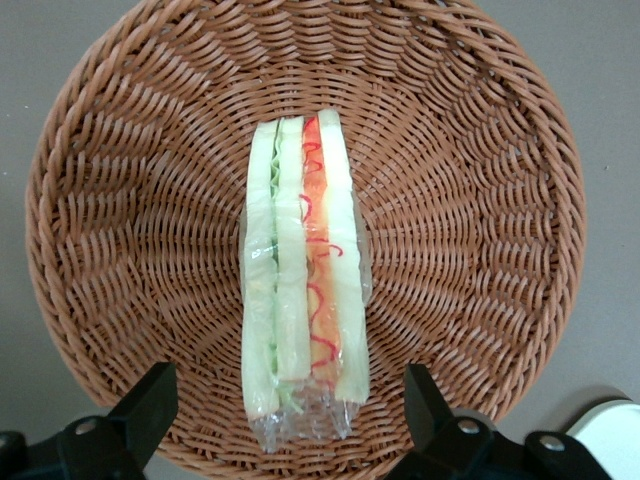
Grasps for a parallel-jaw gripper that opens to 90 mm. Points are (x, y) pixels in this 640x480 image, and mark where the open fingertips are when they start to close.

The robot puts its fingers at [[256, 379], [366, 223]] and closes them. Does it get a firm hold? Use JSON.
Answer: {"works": false, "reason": "finger_hits_object"}

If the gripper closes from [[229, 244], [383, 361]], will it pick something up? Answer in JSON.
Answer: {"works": false, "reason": "slips"}

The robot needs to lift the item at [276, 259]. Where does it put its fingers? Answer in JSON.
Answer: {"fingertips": [[209, 312], [408, 285]]}

